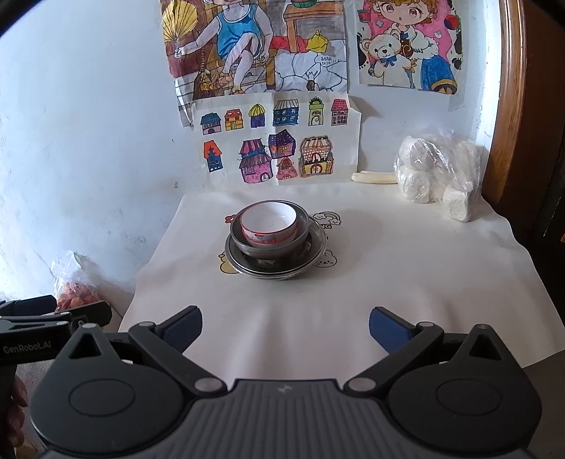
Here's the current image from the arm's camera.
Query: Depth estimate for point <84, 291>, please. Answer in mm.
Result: Approx. 875 millimetres.
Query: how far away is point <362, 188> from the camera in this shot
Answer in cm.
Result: Approx. 57.4 centimetres.
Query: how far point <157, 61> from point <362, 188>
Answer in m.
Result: Approx. 0.548 metres.
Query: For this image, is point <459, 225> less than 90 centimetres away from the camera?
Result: Yes.
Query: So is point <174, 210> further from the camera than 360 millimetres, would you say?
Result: Yes.
